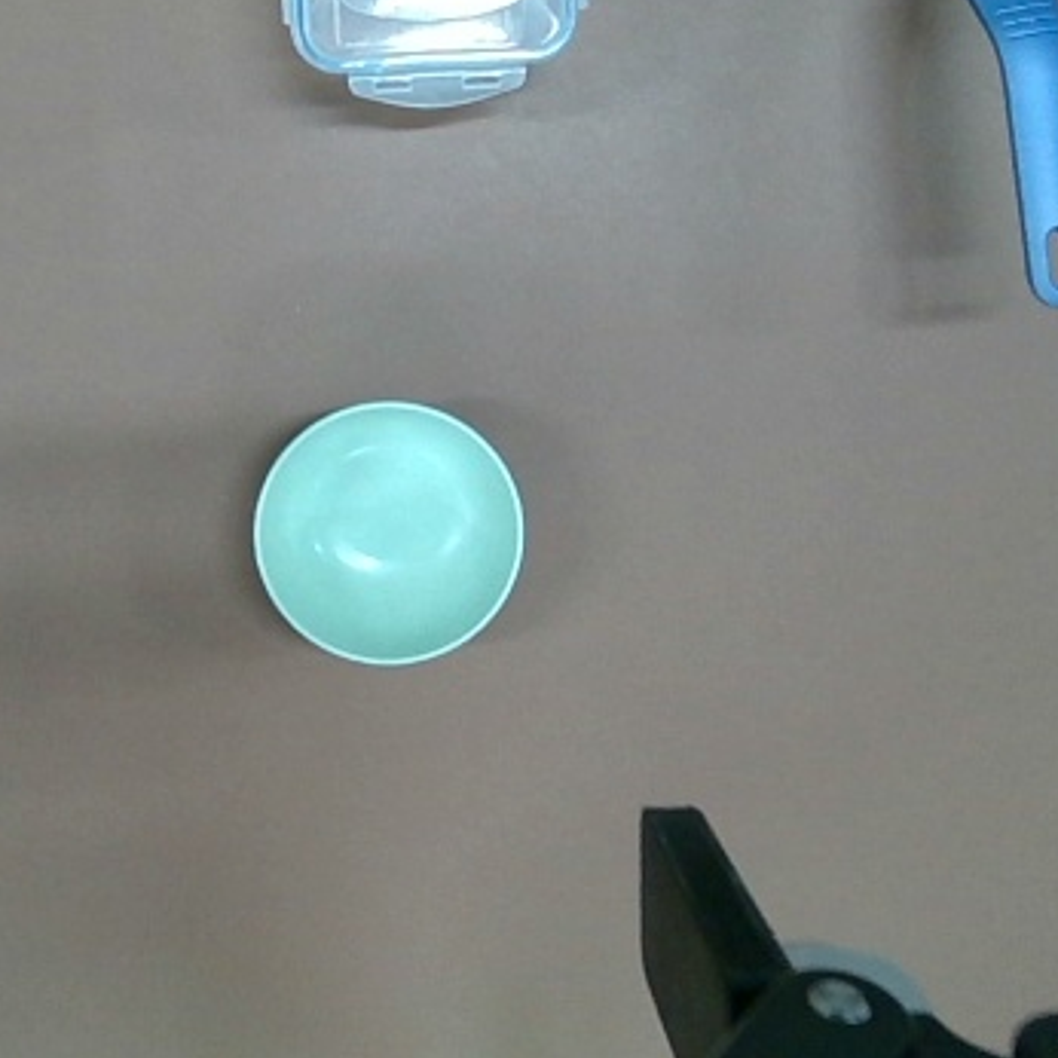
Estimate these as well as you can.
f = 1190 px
Input: the green bowl @ (386, 512), width
Output: roughly 5.3 inches
Input: Checking: how far is the green bowl @ (386, 512) from my camera right now?
Output: roughly 24.6 inches
